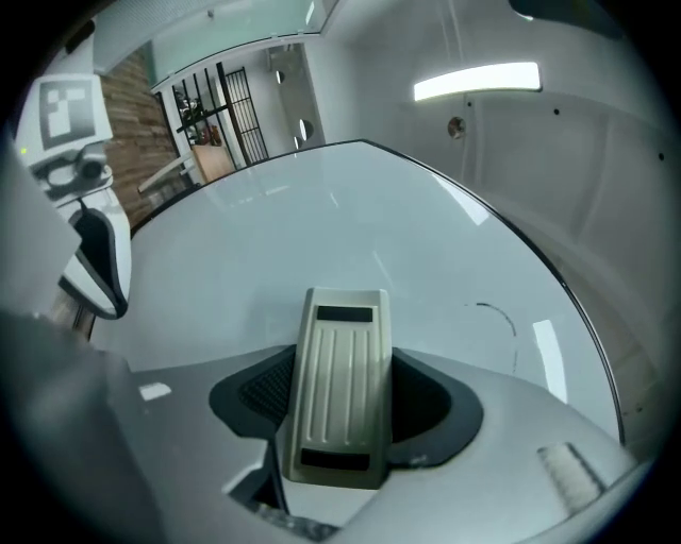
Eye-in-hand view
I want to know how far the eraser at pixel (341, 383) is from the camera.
Approximately 7.1 centimetres.
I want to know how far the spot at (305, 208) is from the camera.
Approximately 21.4 centimetres.
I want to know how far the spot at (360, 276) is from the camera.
Approximately 14.3 centimetres.
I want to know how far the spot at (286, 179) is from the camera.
Approximately 28.9 centimetres.
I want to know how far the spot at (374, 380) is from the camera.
Approximately 7.1 centimetres.
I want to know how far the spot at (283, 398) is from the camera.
Approximately 6.9 centimetres.
